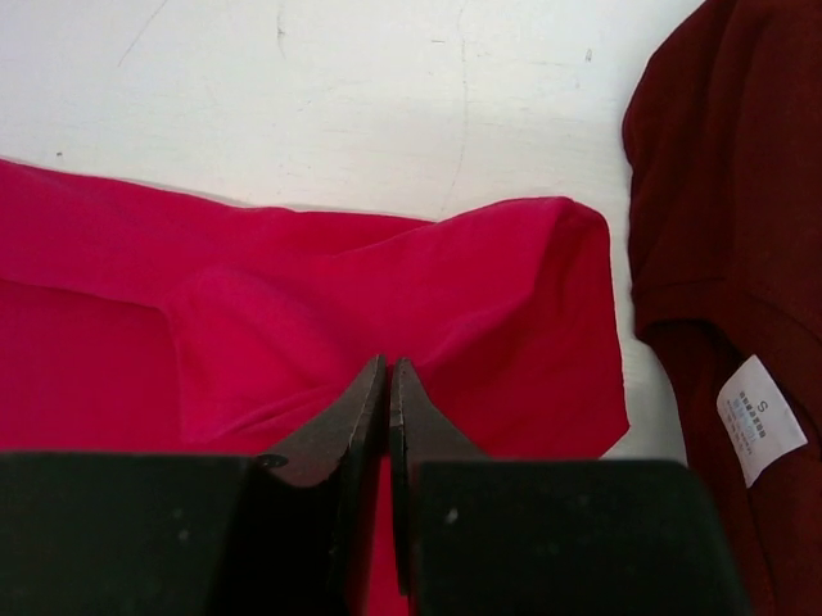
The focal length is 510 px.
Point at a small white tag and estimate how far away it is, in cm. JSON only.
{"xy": [763, 429], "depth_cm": 15.2}
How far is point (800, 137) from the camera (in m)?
0.169
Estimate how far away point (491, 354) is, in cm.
25.3
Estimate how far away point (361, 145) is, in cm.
30.0
